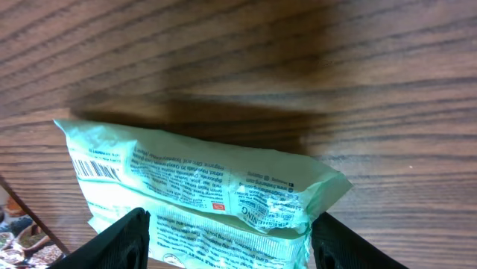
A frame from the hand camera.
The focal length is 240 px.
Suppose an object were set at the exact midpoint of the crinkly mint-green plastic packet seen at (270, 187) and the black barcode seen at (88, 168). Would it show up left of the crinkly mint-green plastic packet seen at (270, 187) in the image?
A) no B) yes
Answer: B
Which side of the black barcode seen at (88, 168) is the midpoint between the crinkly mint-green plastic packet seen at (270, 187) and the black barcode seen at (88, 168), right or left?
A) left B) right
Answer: B
